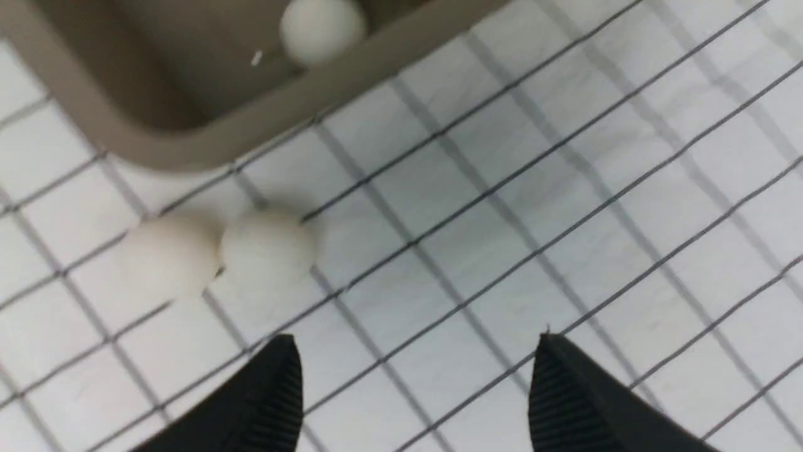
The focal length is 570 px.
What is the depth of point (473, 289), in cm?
28.0
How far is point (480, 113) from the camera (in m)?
0.30
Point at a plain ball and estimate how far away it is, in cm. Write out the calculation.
Location: (171, 247)
Opposite edges: (122, 265), (218, 249)
Size in the image = √((218 - 122)² + (265 - 249)²) = 97 px
Physical size ≈ 4.1 cm
Distance = focal length · physical size / size in the image = 570 · 4.1 / 97 = 24.1 cm
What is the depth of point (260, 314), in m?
0.27
